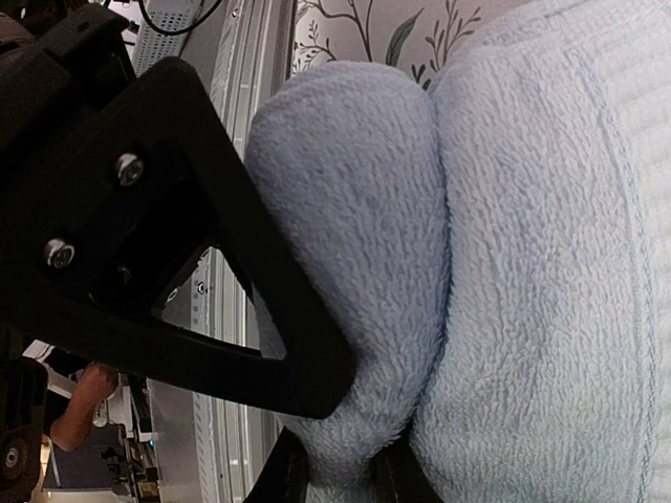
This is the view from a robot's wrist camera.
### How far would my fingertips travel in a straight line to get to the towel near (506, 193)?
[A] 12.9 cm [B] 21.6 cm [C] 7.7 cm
C

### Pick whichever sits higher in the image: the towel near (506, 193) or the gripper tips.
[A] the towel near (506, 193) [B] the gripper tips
A

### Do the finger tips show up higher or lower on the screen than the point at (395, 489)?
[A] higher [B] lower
A

